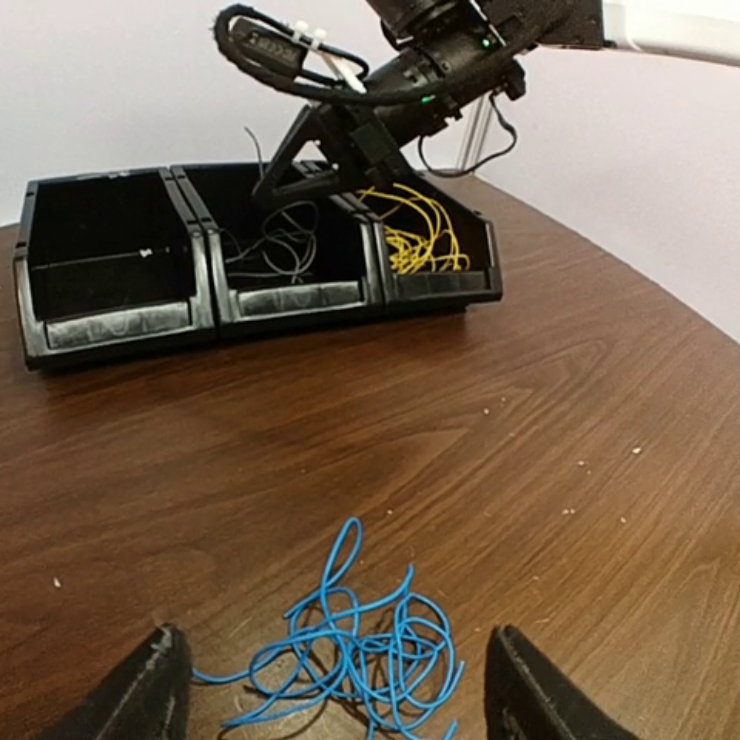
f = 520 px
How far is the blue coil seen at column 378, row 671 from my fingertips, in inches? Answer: Looks like 5 inches.
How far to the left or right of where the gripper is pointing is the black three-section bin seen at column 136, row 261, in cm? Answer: About 17 centimetres left.
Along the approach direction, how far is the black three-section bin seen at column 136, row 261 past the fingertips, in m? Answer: 0.36 metres in the pointing direction.
